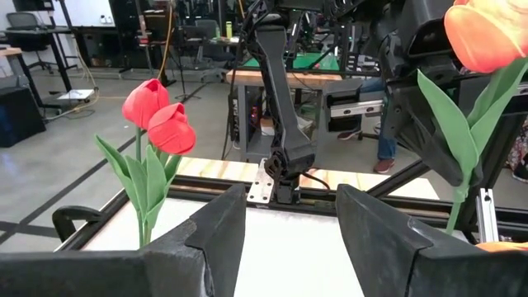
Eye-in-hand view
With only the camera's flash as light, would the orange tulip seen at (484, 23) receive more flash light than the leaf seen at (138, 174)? yes
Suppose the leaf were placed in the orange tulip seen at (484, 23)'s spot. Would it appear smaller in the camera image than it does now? no
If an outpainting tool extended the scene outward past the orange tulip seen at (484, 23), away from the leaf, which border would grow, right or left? right
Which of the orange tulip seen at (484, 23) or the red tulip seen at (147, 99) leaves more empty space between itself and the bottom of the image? the orange tulip
